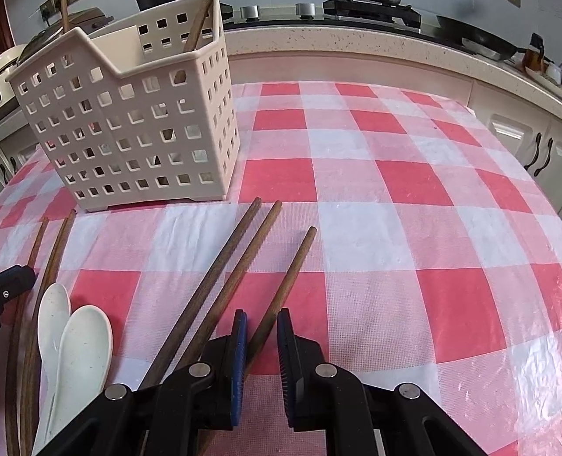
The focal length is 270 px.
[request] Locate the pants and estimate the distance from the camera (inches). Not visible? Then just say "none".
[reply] none
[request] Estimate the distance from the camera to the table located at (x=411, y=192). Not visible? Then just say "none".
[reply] 7.7 inches.
